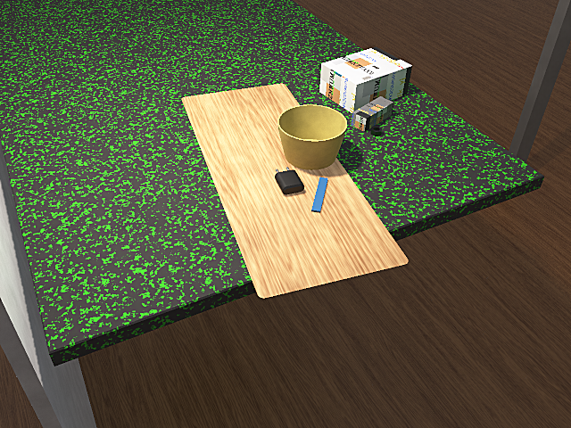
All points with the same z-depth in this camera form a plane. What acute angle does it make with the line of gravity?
40 degrees.
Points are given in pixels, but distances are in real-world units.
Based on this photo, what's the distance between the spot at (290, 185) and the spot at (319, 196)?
5.1 cm.
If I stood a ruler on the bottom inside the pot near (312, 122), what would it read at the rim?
6.4 cm.
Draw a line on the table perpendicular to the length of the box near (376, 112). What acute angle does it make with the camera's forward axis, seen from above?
47 degrees.
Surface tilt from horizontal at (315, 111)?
80 degrees.
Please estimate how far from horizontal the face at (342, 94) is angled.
90 degrees.
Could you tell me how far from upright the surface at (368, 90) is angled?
0 degrees.
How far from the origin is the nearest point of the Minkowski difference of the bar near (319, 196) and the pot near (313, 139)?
2.5 cm.
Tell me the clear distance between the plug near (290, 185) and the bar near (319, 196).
2.0 cm.
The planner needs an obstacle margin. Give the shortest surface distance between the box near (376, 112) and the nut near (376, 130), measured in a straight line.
0.8 cm.
